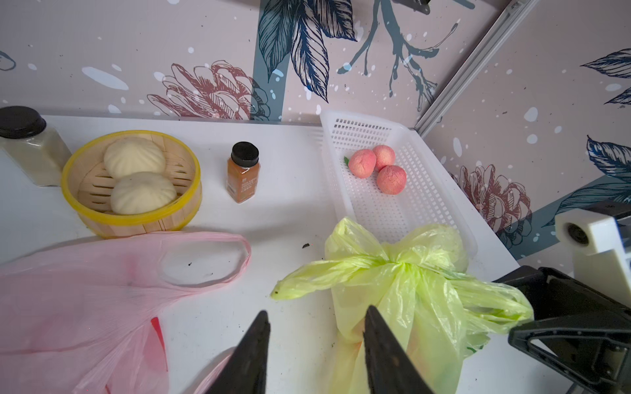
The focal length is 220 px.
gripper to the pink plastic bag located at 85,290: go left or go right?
Left.

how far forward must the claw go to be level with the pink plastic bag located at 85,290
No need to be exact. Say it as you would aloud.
Twelve centimetres.

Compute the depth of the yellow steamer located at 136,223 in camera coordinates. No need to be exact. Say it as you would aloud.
Twenty-nine centimetres.

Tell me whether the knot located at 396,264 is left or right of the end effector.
Right.

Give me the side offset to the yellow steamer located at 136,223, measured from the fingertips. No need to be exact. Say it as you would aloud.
Twenty-three centimetres to the left.

